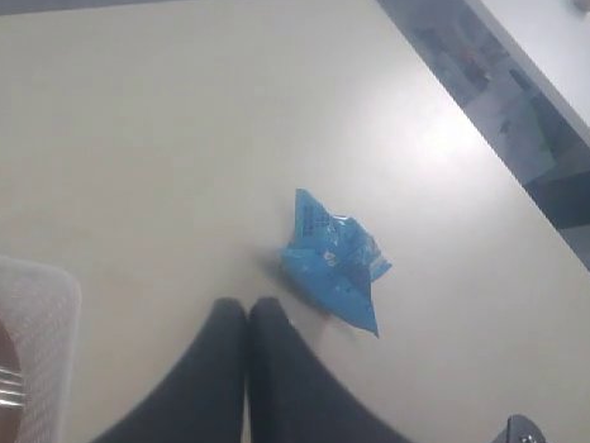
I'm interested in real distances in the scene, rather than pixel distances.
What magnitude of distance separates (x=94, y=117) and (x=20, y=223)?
134 millimetres

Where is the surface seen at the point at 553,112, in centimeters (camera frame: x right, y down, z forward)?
(54.0, -23.1, 134.4)

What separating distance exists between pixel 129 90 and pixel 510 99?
39.27 inches

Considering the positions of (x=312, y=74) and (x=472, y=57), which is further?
(x=472, y=57)

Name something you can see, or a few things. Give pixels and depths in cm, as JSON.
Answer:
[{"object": "white shelf", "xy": [533, 28], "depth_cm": 133.9}, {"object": "basket", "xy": [53, 319], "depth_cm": 37.9}, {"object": "blue packet", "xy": [333, 257], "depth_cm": 55.3}]

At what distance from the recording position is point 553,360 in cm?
77.7

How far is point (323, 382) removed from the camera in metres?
0.087

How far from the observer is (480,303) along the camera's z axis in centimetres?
75.3

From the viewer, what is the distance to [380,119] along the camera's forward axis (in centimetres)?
83.1

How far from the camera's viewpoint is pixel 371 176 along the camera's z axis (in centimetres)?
75.7

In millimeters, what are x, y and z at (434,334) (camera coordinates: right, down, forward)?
(147, 119, 679)

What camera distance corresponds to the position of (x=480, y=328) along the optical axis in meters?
0.730

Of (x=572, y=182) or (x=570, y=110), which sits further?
(x=572, y=182)

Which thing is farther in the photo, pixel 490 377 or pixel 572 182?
pixel 572 182

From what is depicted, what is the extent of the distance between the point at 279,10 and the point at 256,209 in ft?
1.116

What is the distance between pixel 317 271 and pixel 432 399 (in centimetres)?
19.0

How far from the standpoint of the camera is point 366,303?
56.2 cm

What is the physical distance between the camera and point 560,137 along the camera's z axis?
1393 mm
